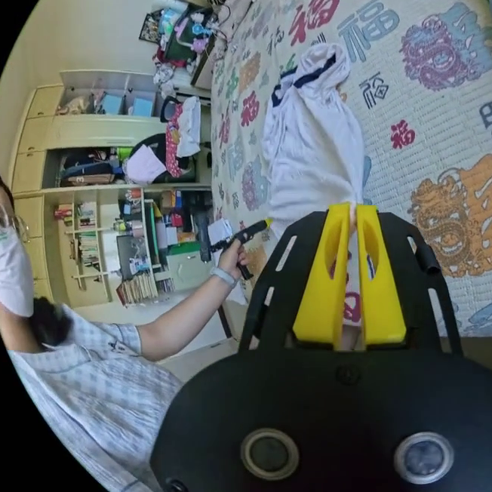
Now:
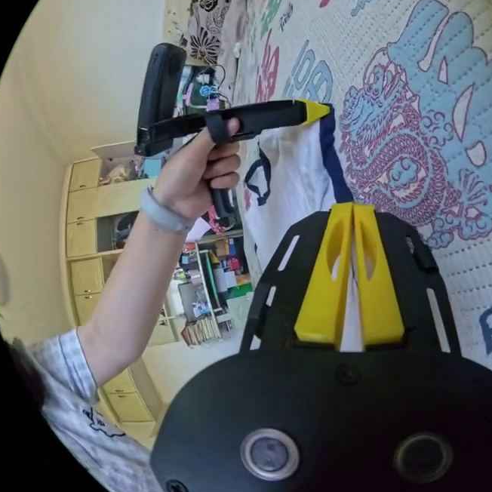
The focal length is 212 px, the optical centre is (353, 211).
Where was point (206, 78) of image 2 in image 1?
[200, 17]
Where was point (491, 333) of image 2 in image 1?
[485, 118]
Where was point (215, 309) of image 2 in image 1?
[154, 265]
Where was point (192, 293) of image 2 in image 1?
[130, 246]
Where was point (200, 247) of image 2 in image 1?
[145, 196]
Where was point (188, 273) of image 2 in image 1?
[129, 224]
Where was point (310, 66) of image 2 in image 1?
[378, 10]
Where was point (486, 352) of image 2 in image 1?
[485, 130]
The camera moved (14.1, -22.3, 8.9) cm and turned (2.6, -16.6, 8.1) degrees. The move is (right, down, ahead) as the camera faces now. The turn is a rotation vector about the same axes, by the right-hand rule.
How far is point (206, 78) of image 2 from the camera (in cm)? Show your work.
Same point in image 1: (200, 17)
Lens distortion: too large to triangulate
Depth by eye ~ 127.8 cm
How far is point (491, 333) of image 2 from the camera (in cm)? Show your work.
Same point in image 1: (485, 118)
Lens distortion: too large to triangulate
Depth by eye ~ 10.3 cm
